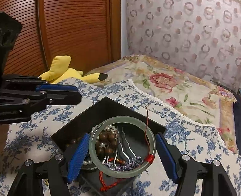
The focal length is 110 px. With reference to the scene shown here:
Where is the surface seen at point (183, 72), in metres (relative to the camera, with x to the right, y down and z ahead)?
(0.674, -0.286, 1.080)

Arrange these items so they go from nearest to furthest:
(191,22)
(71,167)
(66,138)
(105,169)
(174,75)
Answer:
(71,167), (105,169), (66,138), (174,75), (191,22)

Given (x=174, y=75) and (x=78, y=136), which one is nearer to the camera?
(x=78, y=136)

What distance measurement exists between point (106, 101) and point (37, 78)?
0.430 ft

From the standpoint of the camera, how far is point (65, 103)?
12.0 cm

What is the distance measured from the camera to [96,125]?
22.3 centimetres

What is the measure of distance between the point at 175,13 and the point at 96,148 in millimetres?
1984

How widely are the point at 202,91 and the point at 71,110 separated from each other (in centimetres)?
100.4

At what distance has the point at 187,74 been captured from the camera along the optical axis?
105.4 centimetres

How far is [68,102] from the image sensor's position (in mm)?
125

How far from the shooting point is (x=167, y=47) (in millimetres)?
1669

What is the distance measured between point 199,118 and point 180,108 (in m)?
0.14

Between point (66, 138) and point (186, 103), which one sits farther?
point (186, 103)

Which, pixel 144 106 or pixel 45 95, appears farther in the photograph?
pixel 144 106

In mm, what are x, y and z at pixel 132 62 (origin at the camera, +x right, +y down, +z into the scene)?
(126, -368, 1155)

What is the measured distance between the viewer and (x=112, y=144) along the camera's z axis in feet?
0.57

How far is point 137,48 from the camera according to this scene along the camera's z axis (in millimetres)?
1999

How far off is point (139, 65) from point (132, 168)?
1096 millimetres

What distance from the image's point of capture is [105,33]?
107.4 cm

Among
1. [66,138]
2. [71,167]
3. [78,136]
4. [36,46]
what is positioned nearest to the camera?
[71,167]

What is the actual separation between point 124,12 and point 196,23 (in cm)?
127.7

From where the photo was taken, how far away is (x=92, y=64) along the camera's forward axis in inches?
43.29

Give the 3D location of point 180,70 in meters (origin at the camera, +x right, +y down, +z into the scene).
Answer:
(0.645, -0.301, 1.099)
